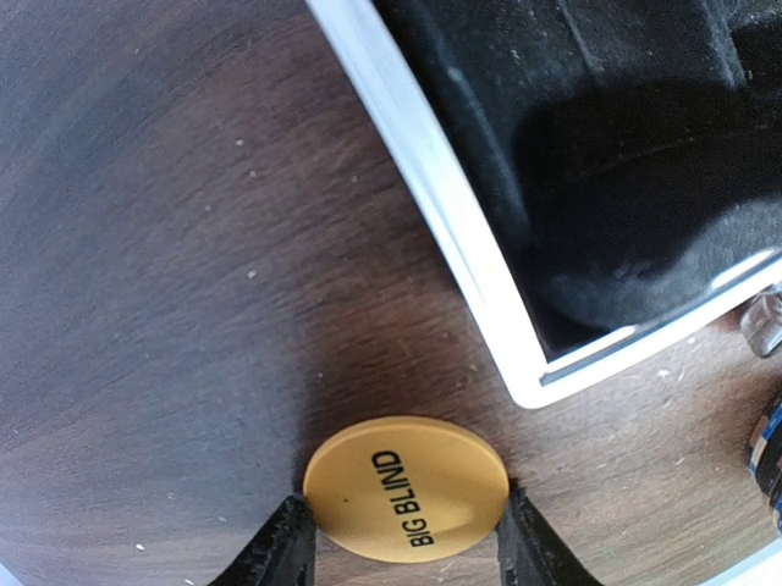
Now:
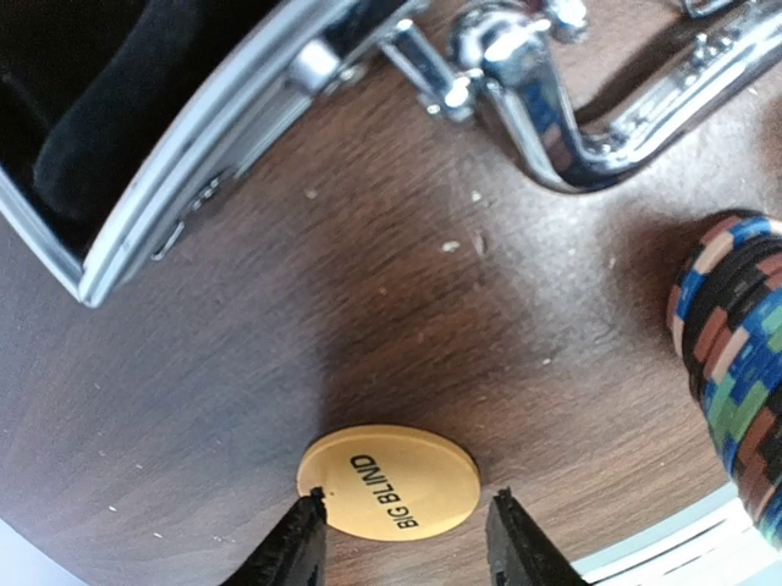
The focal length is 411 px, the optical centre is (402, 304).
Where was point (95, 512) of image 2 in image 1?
[108, 543]
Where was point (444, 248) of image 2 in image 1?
[659, 373]
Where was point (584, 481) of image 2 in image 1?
[649, 558]
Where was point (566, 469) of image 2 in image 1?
[644, 547]
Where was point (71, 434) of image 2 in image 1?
[132, 467]
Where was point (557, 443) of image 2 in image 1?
[650, 526]
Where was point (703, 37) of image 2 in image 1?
out of view
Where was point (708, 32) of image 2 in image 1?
out of view
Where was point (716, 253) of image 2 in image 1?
out of view
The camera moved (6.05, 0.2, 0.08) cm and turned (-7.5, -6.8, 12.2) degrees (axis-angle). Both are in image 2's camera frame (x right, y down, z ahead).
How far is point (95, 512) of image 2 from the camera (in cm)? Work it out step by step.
Same point in image 1: (108, 543)
Lens distortion: too large to triangulate
Estimated depth ~ 13.2 cm
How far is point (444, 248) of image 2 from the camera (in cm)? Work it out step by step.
Same point in image 1: (659, 373)
Lens distortion: too large to triangulate
Estimated depth ~ 7.2 cm
